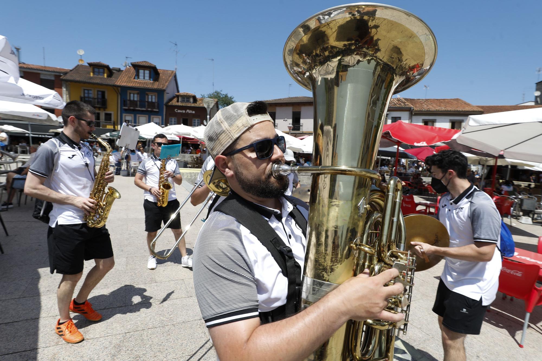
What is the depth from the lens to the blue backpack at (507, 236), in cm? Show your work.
Opposite edges: (502, 220), (502, 257)
Physical size across the line of sight: about 33.9 cm
Apparent size = 257 - 220 = 37 px
Focal length: about 280 px
Depth = focal length * physical size / apparent size = 280 * 33.9 / 37 = 256.5 cm
